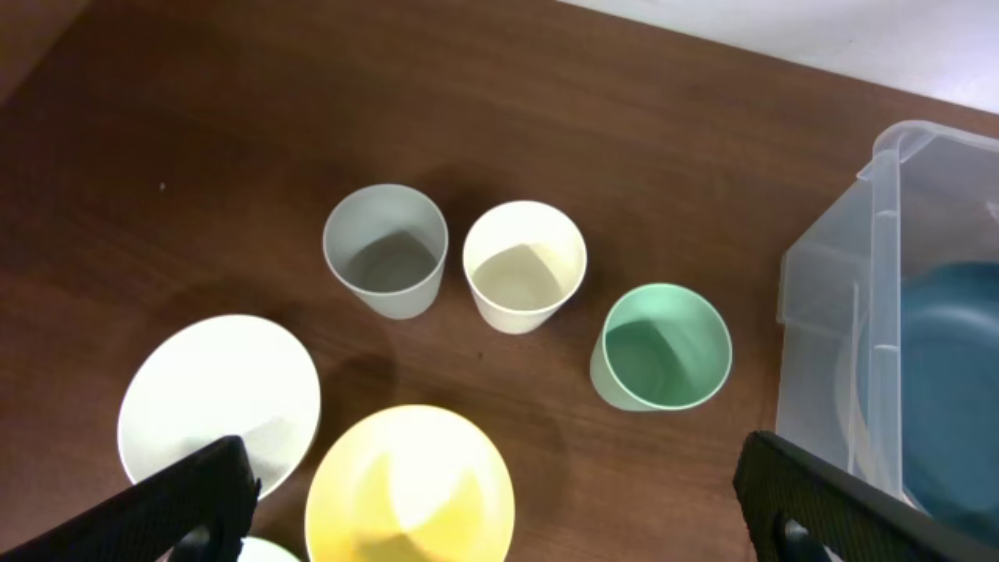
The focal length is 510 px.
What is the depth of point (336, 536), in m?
0.309
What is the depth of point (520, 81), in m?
0.477
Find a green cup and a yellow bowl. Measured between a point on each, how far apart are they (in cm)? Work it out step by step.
Green cup: pixel (661, 361), depth ≈ 37.2 cm
Yellow bowl: pixel (411, 492), depth ≈ 33.5 cm
Offset in the image plane ≈ 19.5 cm
Depth offset = 37.2 − 33.5 = 3.7 cm
Straight-line distance = √(offset in the image plane² + depth offset²) = √(19.5² + 3.7²) = 19.8 cm
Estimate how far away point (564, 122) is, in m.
0.462
